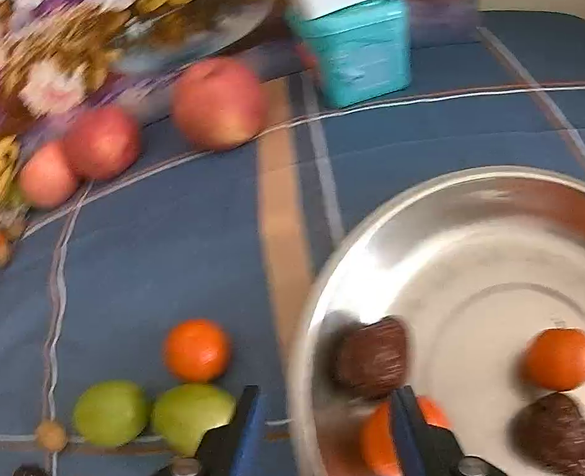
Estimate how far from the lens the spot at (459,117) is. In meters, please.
around 0.261 meters
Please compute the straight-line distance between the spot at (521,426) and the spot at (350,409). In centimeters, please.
around 8.8 centimeters
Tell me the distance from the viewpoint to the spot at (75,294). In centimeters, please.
around 27.1 centimeters
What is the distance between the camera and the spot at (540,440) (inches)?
around 4.7 inches
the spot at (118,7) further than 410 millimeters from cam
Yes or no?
no
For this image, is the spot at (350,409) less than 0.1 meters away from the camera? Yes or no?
no
